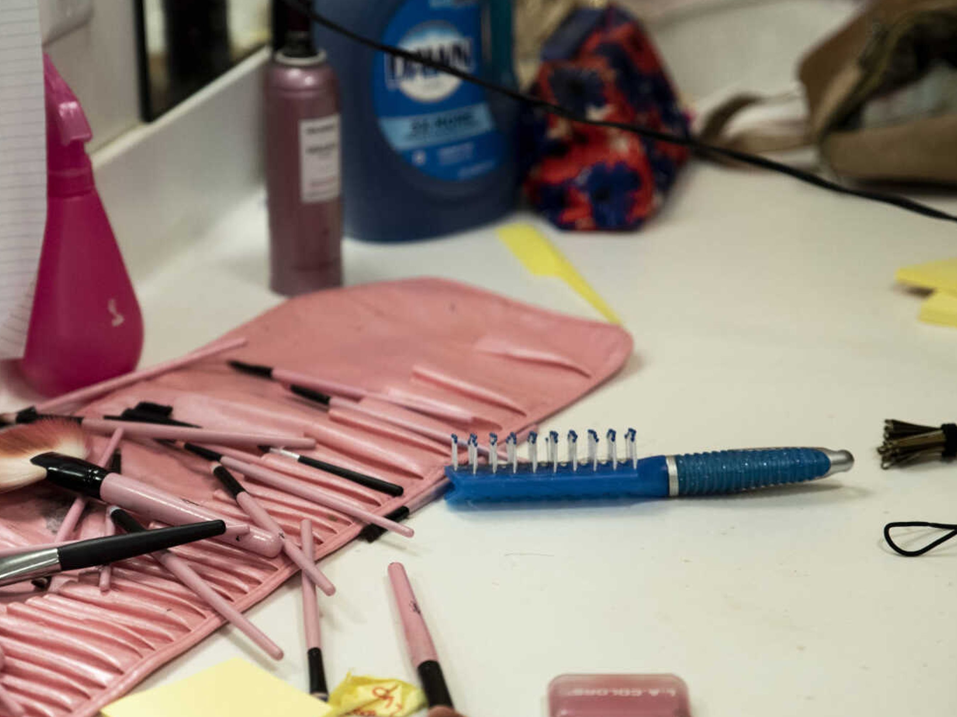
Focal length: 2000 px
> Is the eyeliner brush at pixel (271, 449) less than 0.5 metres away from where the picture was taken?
nope
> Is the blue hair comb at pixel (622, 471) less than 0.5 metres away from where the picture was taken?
nope
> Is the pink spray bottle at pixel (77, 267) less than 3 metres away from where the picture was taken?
yep
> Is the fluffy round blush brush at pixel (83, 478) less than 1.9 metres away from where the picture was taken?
yep
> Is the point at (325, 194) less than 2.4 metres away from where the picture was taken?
yep
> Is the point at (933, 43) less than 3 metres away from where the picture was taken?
yep
